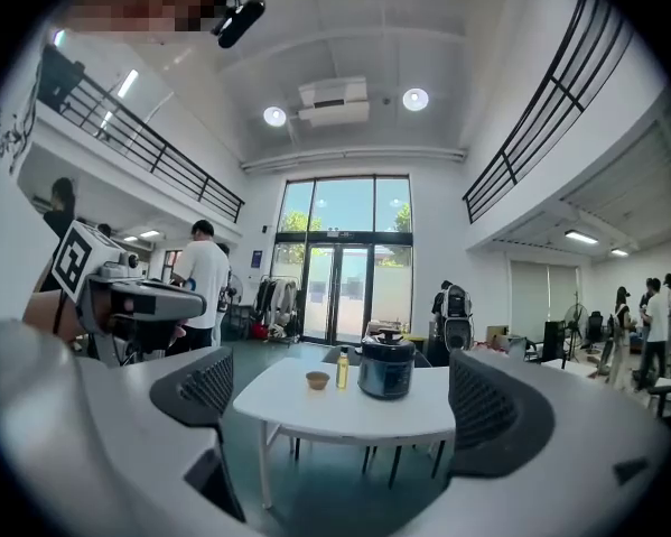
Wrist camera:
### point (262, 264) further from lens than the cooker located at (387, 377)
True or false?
true

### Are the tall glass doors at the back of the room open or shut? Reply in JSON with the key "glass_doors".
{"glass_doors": "shut"}

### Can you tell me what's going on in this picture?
A wide fisheye view shows a bright, high-ceilinged room with upper-level railings, several people standing around, and a white table with a few kitchen items in front of the gripper.

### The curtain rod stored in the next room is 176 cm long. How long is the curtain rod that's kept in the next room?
The curtain rod is 176 cm long.

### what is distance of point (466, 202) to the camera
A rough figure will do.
376 centimetres

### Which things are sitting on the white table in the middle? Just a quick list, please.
A brown bowl, a yellow bottle and a dark cooker

